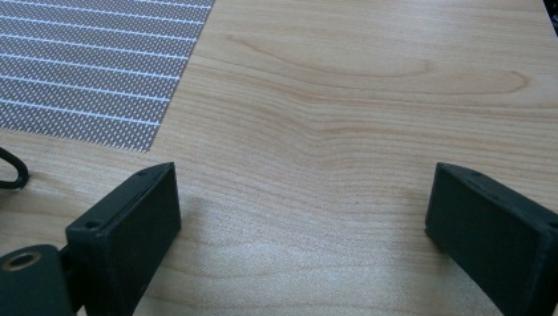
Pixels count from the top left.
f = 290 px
Input: Which is closest to the camera between point (509,121) and point (306,244)?
Output: Point (306,244).
Input: camera distance: the wooden table @ (370,98) less than point (239,235)?
Output: No.
Input: Checking: how far is point (176,264) from my camera right now? Spell it out.
Output: Nine centimetres.
Input: is the camera less than 23 centimetres away from point (344,288)
Output: Yes.
Input: Quick check: how far is point (219,182) from point (445,299)? Spell it out.
Output: Eight centimetres.
Input: What's the z-distance of point (445,299) from the camera? Spell it out.
Output: Nine centimetres.
Input: depth of point (219,182)
Spell it out.
Output: Eleven centimetres.
